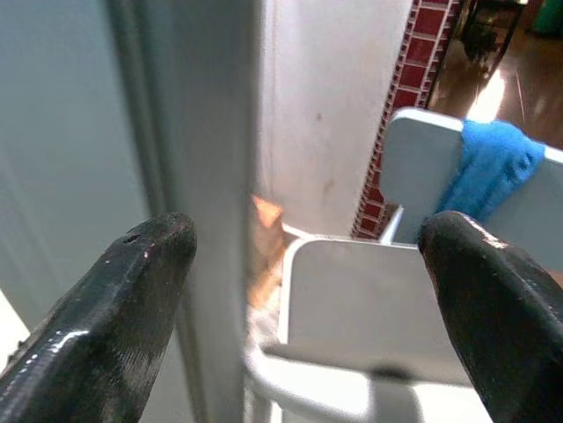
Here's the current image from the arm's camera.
Camera distance of the spot at pixel (x=479, y=172) (mm)? Roughly is fine. About 506 millimetres.
How far is the spot at pixel (x=360, y=75) from me, looking through this camera (mm)? Roughly is fine. About 773 millimetres.
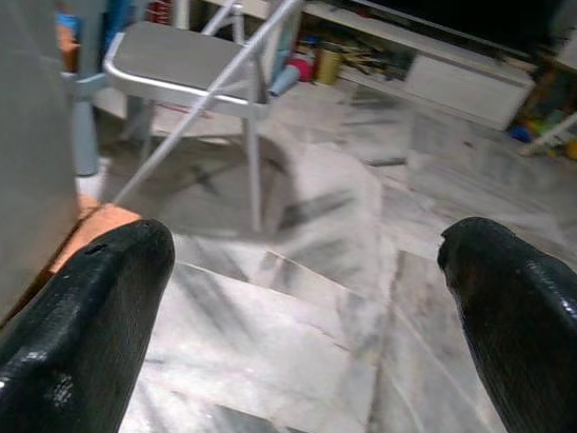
Camera distance of the spot at pixel (x=287, y=337) (mm)? Roughly is fine. About 986 millimetres.
How far is the spot at pixel (x=93, y=325) from me, looking through this camera (mm)? Roughly is fine. About 63 millimetres.
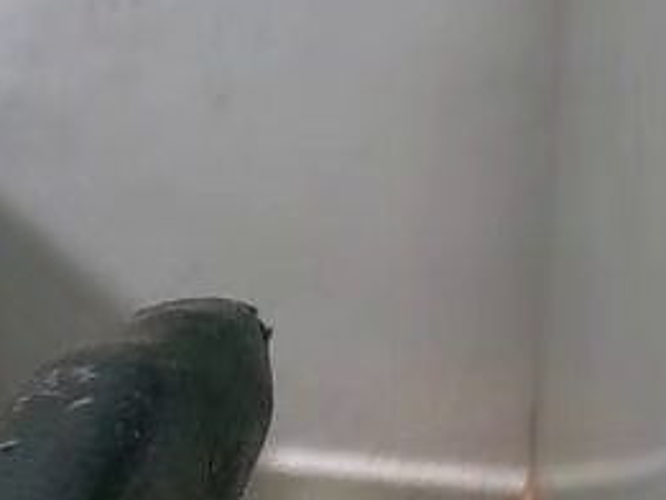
Camera distance of the spot at pixel (x=105, y=149) (mm)? Roughly is fine. About 765 millimetres.
How far is the spot at pixel (x=458, y=480) from me, looking through this camera (mm)? Roughly is fine. About 885 millimetres.
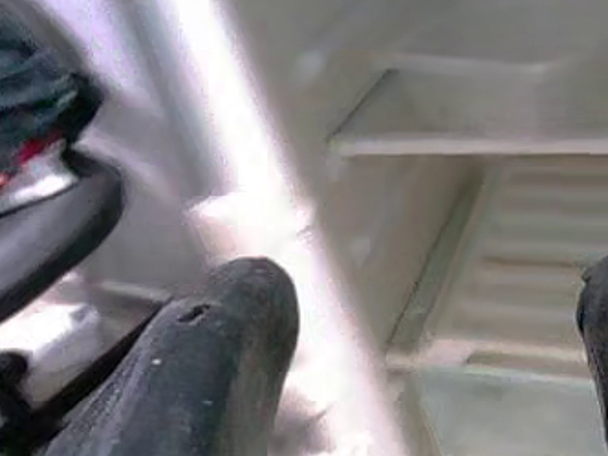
Camera distance of the spot at pixel (x=174, y=412) (mm)? Roughly is fine. About 65 millimetres.
How far is the spot at pixel (x=429, y=337) from me, looking through this camera (mm)? Roughly is fine. About 504 millimetres.
